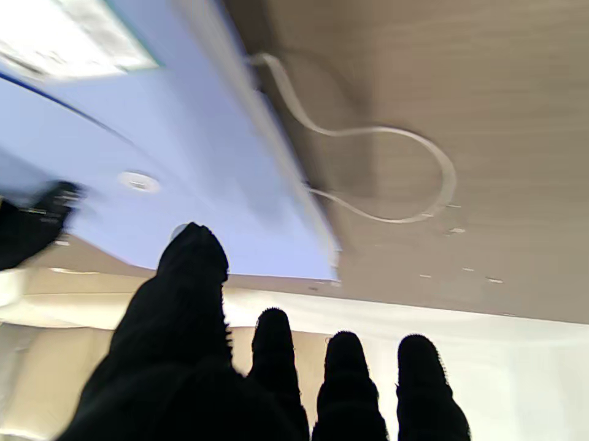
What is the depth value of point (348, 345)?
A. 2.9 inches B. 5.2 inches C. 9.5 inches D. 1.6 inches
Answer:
B. 5.2 inches
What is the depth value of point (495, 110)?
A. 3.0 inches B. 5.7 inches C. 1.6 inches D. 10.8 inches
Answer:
B. 5.7 inches
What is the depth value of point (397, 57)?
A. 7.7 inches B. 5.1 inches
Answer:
B. 5.1 inches
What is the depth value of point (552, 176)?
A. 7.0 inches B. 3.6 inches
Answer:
A. 7.0 inches
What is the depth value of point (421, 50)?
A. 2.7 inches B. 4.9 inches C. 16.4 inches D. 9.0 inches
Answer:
B. 4.9 inches
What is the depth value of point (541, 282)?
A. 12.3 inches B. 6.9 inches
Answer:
A. 12.3 inches
